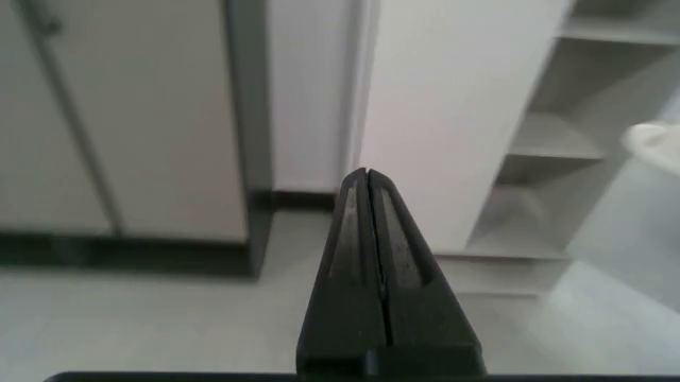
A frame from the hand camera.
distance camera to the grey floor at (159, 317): 674 mm
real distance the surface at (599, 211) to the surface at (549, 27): 383 mm
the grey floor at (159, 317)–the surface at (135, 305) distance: 62 mm
